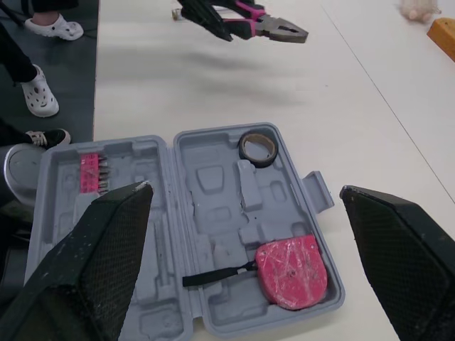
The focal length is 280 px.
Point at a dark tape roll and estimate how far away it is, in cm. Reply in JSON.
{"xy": [254, 138], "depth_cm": 31.7}
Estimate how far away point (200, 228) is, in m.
0.262
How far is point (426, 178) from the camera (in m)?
0.334
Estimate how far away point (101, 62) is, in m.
0.386
